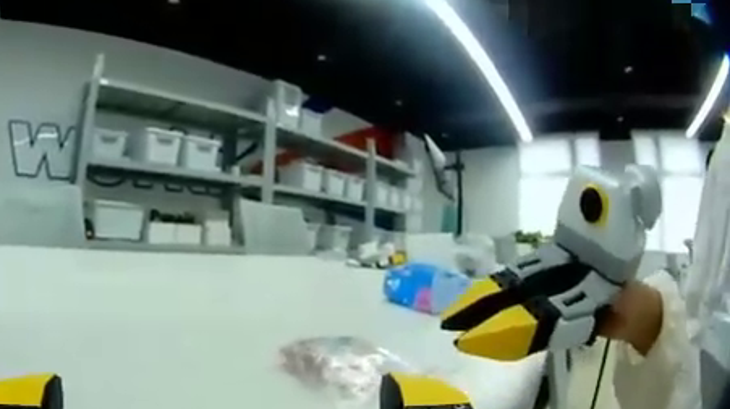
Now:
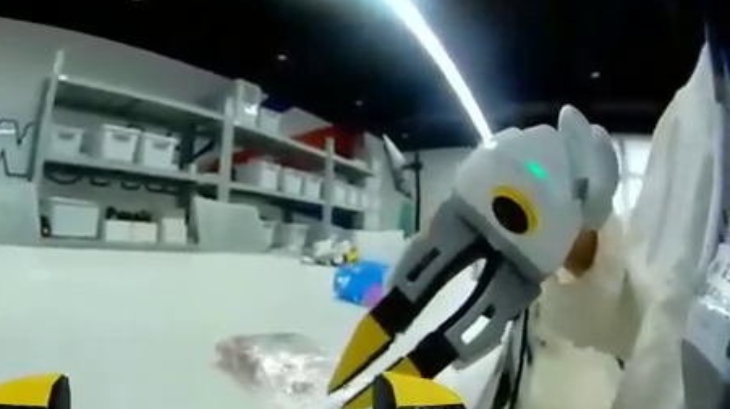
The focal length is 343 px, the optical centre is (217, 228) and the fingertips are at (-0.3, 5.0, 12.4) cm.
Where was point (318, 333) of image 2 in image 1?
[375, 336]
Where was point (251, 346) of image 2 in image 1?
[316, 349]
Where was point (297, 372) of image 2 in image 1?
[362, 374]
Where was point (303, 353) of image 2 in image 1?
[366, 355]
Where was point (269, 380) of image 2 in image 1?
[336, 382]
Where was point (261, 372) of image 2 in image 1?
[328, 374]
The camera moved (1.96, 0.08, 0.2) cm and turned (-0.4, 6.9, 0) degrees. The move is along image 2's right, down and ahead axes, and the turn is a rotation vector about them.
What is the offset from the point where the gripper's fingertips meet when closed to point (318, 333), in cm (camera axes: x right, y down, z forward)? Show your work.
Same point in image 1: (375, 336)
Lens distortion: too large to triangulate
Estimated depth ~ 35.9 cm
Right of the camera ~ 11.2 cm
Down from the camera ~ 11.8 cm
From the fingertips = (right, down, depth) - fingertips = (11.2, 11.8, 35.9) - (-0.3, 5.0, 12.4) = (11.5, 6.8, 23.5) cm
Would the fingertips close on that exact spot? no
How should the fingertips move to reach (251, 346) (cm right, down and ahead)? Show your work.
Same point in image 1: (316, 349)
Lens distortion: too large to triangulate
Estimated depth ~ 24.7 cm
Right of the camera ~ 2.6 cm
Down from the camera ~ 8.9 cm
From the fingertips = (right, down, depth) - fingertips = (2.6, 8.9, 24.7) - (-0.3, 5.0, 12.4) = (2.9, 3.9, 12.3) cm
Would the fingertips close on that exact spot? no
